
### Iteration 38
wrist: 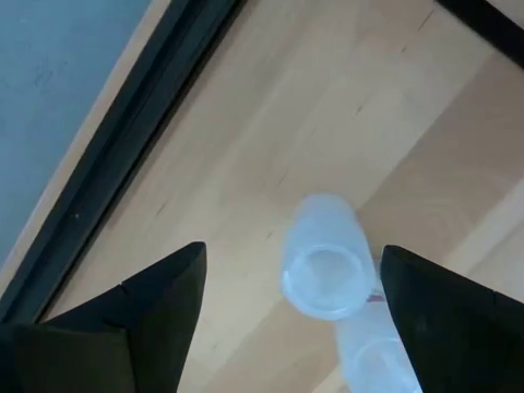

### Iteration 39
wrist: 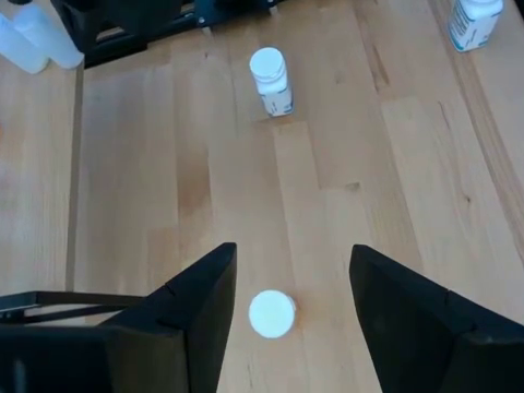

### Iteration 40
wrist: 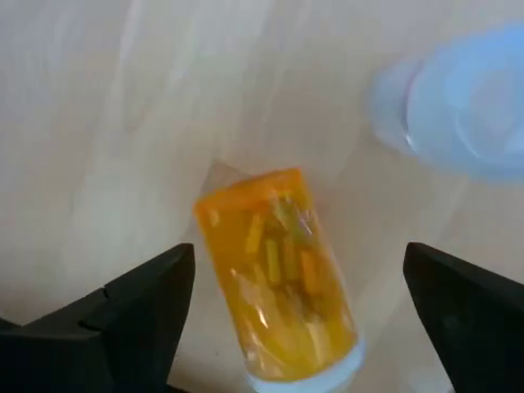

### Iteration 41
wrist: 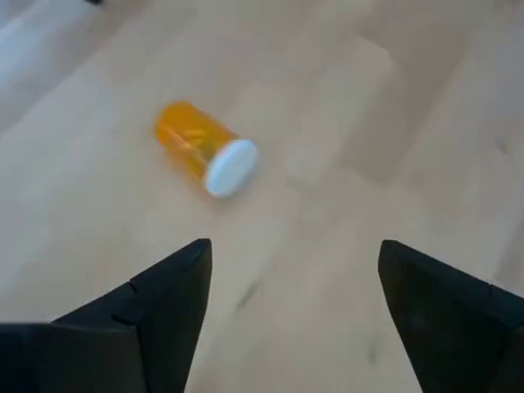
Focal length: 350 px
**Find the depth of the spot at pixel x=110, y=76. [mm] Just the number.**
313

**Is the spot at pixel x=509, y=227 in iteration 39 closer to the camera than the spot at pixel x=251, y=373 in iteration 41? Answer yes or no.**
No

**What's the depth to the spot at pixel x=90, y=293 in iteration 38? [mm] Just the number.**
198

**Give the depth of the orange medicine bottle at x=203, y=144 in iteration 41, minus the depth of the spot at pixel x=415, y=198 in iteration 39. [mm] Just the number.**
-164

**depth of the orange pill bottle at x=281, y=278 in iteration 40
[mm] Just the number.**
108

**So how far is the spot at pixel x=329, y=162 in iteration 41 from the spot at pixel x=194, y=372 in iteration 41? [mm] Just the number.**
177

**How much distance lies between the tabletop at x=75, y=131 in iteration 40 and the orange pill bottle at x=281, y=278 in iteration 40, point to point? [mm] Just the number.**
97

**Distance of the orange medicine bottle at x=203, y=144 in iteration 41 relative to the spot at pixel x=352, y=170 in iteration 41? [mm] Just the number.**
116

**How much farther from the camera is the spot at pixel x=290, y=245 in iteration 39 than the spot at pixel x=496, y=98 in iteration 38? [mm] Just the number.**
276

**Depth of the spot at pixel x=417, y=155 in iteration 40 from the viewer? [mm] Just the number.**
132

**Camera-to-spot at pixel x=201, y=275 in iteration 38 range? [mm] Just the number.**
97

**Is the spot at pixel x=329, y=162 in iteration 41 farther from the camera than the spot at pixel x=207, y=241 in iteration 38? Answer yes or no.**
Yes

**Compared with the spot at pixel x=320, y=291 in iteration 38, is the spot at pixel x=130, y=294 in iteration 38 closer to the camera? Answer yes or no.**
Yes

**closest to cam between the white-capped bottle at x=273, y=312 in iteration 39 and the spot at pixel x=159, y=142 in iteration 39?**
white-capped bottle at x=273, y=312 in iteration 39

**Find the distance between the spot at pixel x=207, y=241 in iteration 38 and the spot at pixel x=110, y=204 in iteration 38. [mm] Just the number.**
54

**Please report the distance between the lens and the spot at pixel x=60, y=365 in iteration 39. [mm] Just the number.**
36

